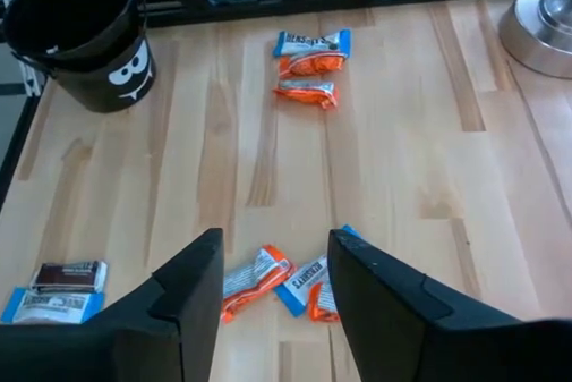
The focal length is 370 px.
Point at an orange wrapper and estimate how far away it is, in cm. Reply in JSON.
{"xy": [261, 274], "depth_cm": 33.3}
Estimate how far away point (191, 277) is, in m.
0.075
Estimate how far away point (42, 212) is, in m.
0.411
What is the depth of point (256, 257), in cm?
34.4
